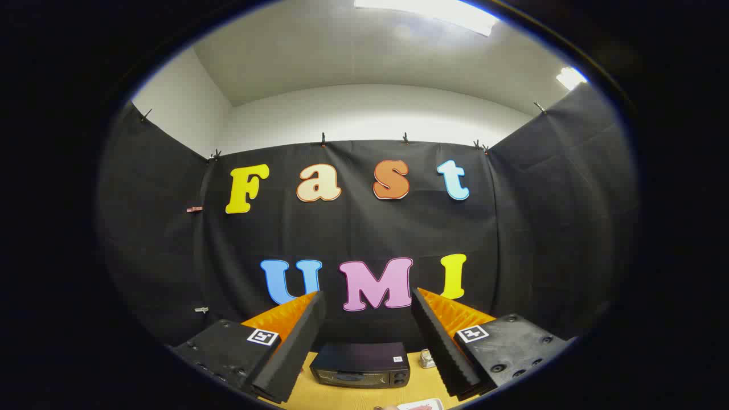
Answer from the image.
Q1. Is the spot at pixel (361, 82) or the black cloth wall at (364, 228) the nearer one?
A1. black cloth wall at (364, 228)

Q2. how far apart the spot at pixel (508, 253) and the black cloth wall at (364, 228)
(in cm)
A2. 79.6

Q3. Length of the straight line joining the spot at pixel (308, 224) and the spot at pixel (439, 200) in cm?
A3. 62.1

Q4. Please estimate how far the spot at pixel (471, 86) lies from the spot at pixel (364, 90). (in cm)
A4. 121.7

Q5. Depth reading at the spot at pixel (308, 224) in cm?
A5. 76.5

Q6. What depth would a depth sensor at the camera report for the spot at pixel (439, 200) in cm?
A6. 83.8

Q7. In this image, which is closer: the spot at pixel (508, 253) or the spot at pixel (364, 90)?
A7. spot at pixel (508, 253)

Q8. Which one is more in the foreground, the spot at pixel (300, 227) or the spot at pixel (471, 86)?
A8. spot at pixel (300, 227)

